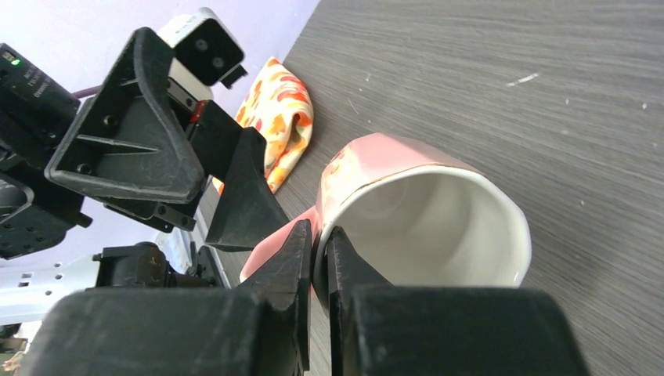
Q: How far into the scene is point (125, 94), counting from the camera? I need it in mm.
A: 183 millimetres
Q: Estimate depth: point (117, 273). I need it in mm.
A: 384 millimetres
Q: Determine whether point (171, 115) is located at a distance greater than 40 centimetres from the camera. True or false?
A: false
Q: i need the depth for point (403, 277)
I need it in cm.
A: 16.3 centimetres
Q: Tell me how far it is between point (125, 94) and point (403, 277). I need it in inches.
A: 6.9 inches
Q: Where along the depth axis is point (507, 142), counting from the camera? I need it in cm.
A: 26.3 centimetres
